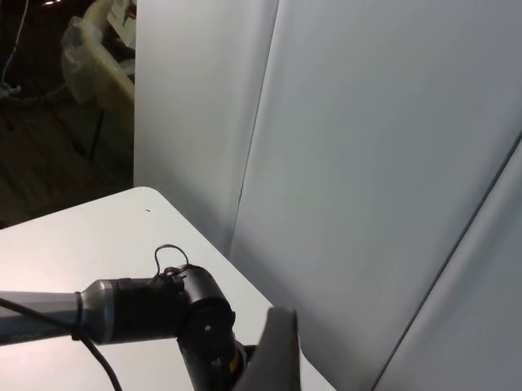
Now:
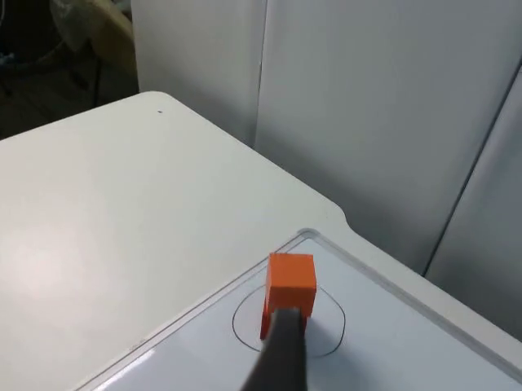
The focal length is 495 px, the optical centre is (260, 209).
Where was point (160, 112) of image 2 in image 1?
[148, 210]
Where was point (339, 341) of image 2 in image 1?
out of view
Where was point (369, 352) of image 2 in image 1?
out of view
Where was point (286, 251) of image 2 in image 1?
hidden
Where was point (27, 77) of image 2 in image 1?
[30, 112]
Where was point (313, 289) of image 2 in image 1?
out of view
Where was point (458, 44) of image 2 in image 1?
[402, 228]
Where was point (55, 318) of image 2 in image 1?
out of view
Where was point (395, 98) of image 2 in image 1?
[350, 251]
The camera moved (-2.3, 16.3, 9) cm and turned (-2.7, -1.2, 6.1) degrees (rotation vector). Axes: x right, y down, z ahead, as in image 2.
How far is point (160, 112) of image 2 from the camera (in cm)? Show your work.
Match in image 1: (148, 210)
Lens distortion: small
Corrected for the turn = (148, 210) rotated by (2.7, 1.2, -6.1) degrees = (158, 198)
Disparity in y = 198 - 112 = 86 px
Pixels from centre = 198 - 209 = -11 px
Depth = (focal length * move down - pixels from centre * move ahead) / disparity = (495 * 16.3 - (-11) * 9) / 86 = (8068.5 - (-99)) / 86 = 8167.5 / 86 = 95.0 cm
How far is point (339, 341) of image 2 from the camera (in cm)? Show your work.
Match in image 1: out of view, so can't triangulate
Depth: about 58.7 cm
